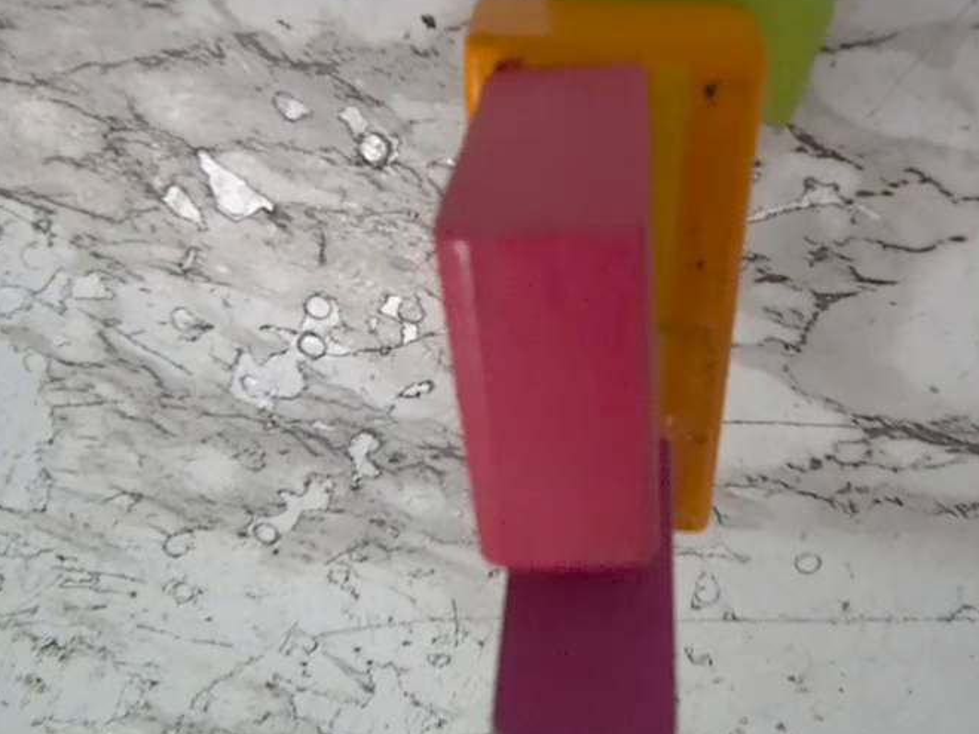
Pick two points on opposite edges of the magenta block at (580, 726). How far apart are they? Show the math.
Physical size ≈ 1.5 cm
Edge pixels: (495, 726), (675, 726)
Size in the image = 675 - 495 = 180 px
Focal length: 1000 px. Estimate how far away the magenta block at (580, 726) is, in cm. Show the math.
Distance from the camera = focal length · physical size / size in the image = 1000 · 1.5 / 180 = 8.3 cm
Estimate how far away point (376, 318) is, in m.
0.180
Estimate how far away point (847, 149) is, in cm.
16.1
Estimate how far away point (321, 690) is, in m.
0.229
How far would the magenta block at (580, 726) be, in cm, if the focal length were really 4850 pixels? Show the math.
Distance from the camera = focal length · physical size / size in the image = 4850 · 1.5 / 180 = 40.4 cm
